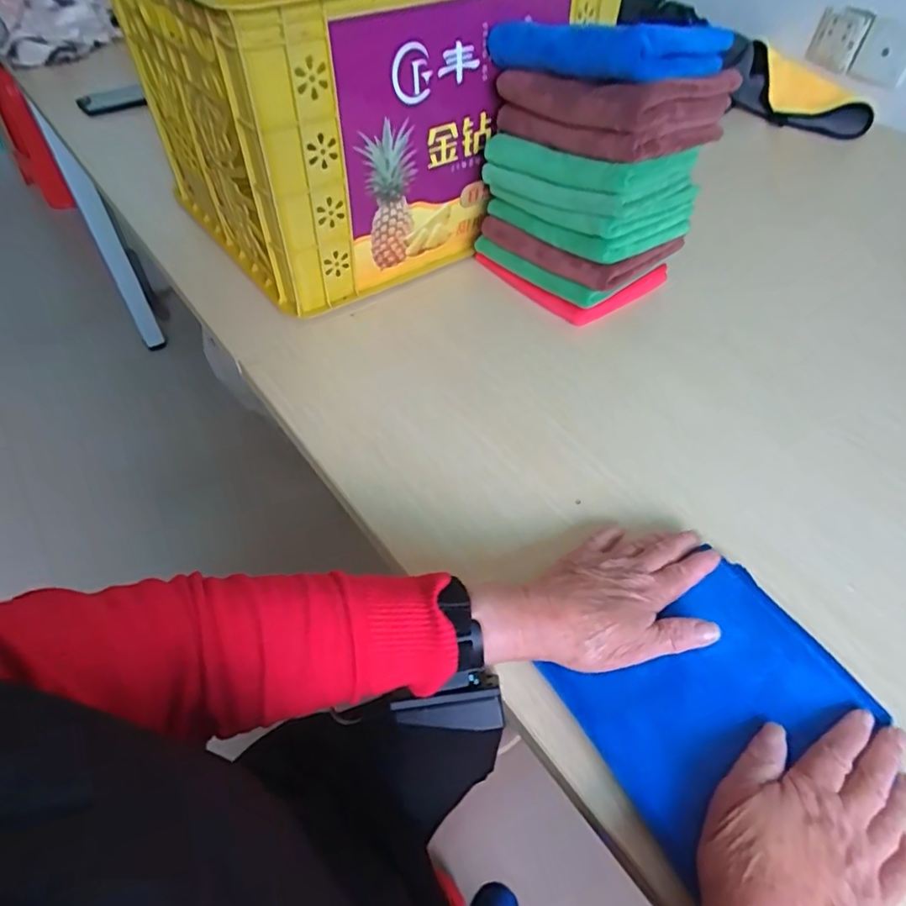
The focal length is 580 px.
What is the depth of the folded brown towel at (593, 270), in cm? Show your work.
Opposite edges: (481, 226), (681, 248)
Physical span: about 23.5 cm
Span in pixels = sqrt((681 - 481)^2 + (248 - 226)^2) = 201 px
Depth = focal length * physical span / span in pixels = 580 * 23.5 / 201 = 67.8 cm
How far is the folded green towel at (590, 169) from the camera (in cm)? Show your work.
Opposite edges: (484, 158), (688, 174)
Physical span: about 21.8 cm
Span in pixels = sqrt((688 - 484)^2 + (174 - 158)^2) = 205 px
Depth = focal length * physical span / span in pixels = 580 * 21.8 / 205 = 61.7 cm
